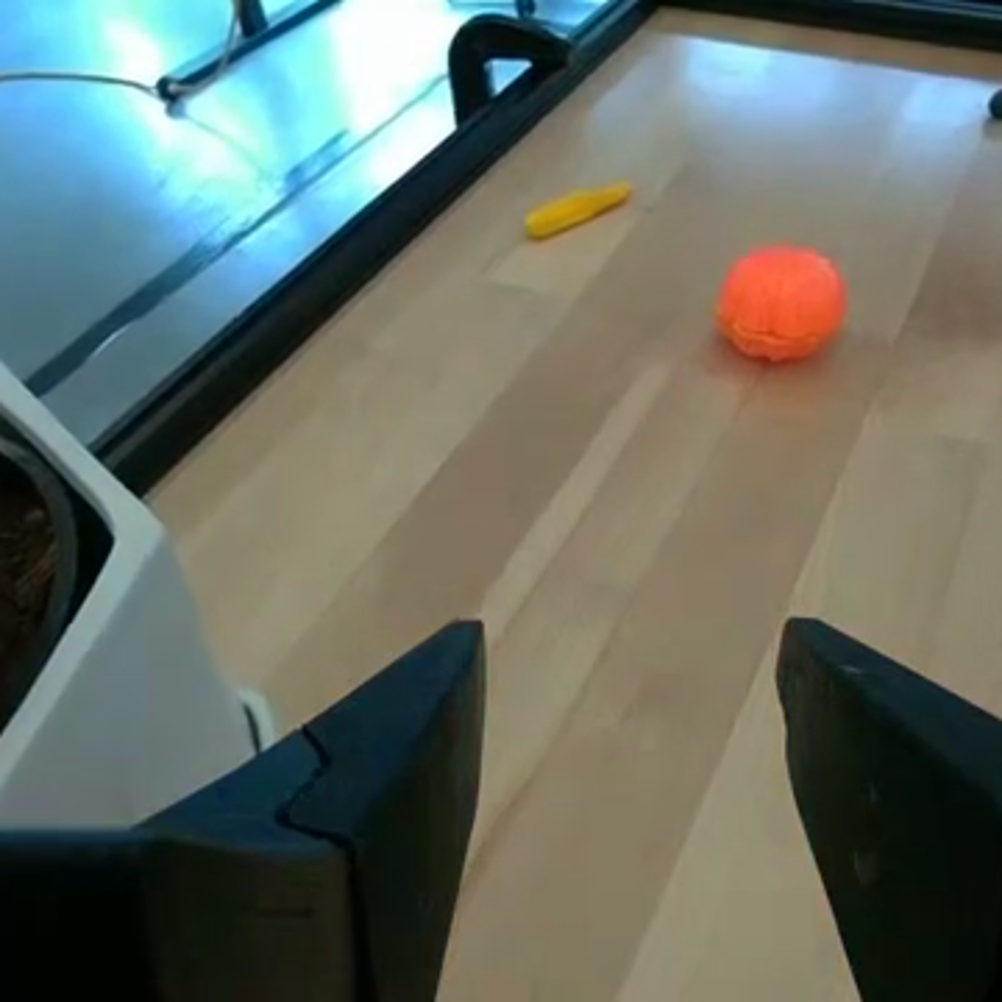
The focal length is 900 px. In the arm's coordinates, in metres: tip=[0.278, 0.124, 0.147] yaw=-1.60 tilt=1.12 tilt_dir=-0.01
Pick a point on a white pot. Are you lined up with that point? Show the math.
White pot: at (132, 727)
Spot straight below the gripper: below the picture
Offset right in the picture ≈ -0.086 m
Offset up in the picture ≈ 0.018 m
Picture right, in the arm's axes = (cos(yaw), sin(yaw)) = (cos(-1.60), sin(-1.60)) = (-0.029, -1.000)
Picture up, in the arm's axes = (-sin(yaw), cos(yaw)) = (1.000, -0.029)
Move = offset right * picture right + offset up * picture up = -0.086 * (-0.029, -1.000) + 0.018 * (1.000, -0.029) = (0.020, 0.085) m
New position = tip + move = (0.278, 0.124) + (0.020, 0.085) = (0.298, 0.209) m
Distance to move = sqrt(0.020^2 + 0.085^2) = 0.087 m
Lined up (within 0.02 m)? 0.087 >= 0.02, so no
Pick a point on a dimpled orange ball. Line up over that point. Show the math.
Dimpled orange ball: at (780, 307)
Spot straight below the gripper: below the picture
Offset right in the picture ≈ 0.076 m
Offset up in the picture ≈ 0.251 m
Picture right, in the arm's axes = (cos(yaw), sin(yaw)) = (cos(-1.60), sin(-1.60)) = (-0.029, -1.000)
Picture up, in the arm's axes = (-sin(yaw), cos(yaw)) = (1.000, -0.029)
Move = offset right * picture right + offset up * picture up = 0.076 * (-0.029, -1.000) + 0.251 * (1.000, -0.029) = (0.249, -0.083) m
New position = tip + move = (0.278, 0.124) + (0.249, -0.083) = (0.527, 0.041) m
Distance to move = sqrt(0.249^2 + (-0.083)^2) = 0.262 m
Already lined up (within 0.02 m)? 0.262 >= 0.02, so no
